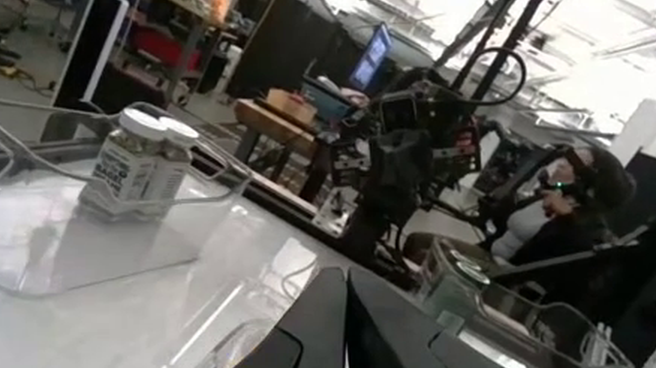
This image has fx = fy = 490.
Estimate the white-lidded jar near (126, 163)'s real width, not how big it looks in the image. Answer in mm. 55 millimeters
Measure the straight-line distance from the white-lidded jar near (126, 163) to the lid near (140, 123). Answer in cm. 4.3 centimeters
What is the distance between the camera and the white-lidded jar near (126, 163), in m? 0.481 meters
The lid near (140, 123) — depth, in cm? 48.5 centimeters
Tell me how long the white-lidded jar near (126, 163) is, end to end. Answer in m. 0.109 meters
